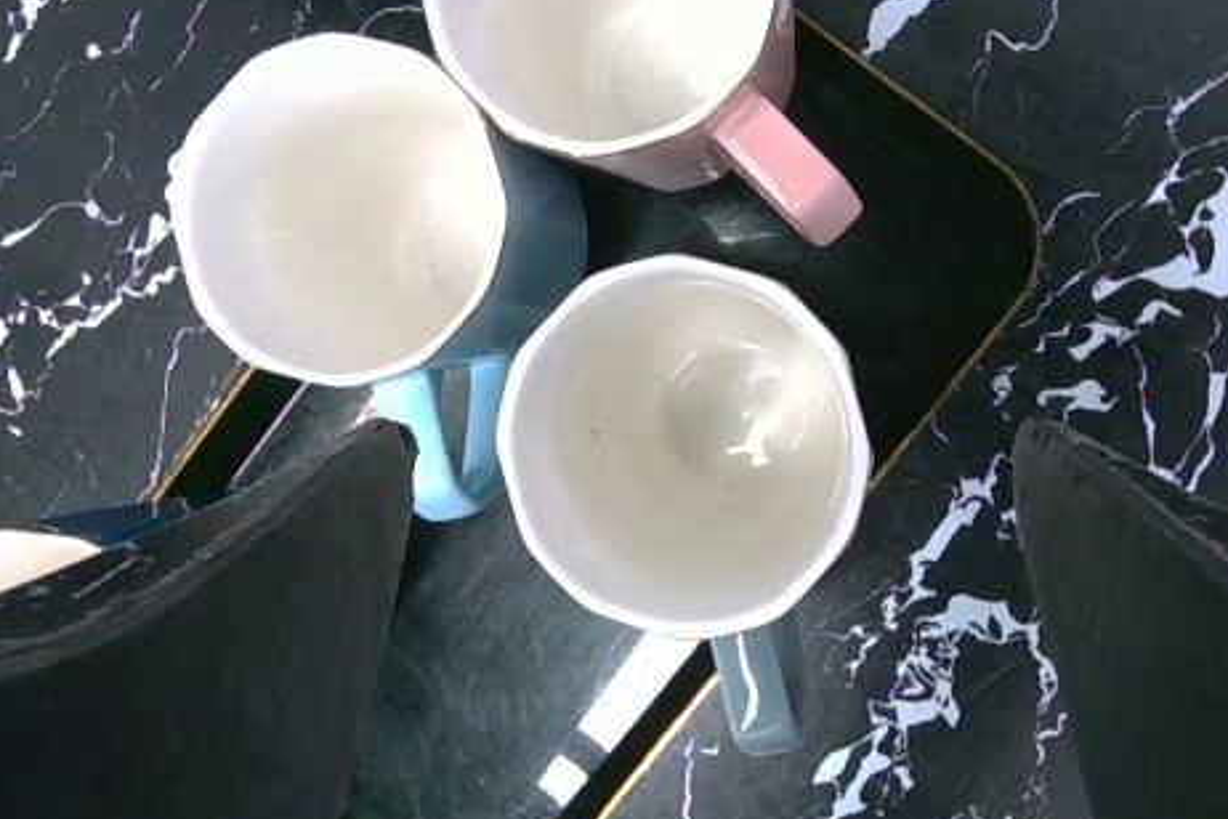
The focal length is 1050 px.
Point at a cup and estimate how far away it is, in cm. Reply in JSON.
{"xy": [607, 11], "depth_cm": 32.0}
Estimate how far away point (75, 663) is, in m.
0.07
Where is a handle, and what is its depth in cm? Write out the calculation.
Position in the image: (790, 174)
Edge pixels: (729, 108), (844, 231)
Span in pixels = √((844 − 729)² + (231 − 108)²) = 168 px
Real span ≈ 3.9 cm
Distance from the camera = focal length × real span / span in pixels = 1050 × 3.9 / 168 = 24.4 cm
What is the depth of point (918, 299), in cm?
33.5
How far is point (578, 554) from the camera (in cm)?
23.4
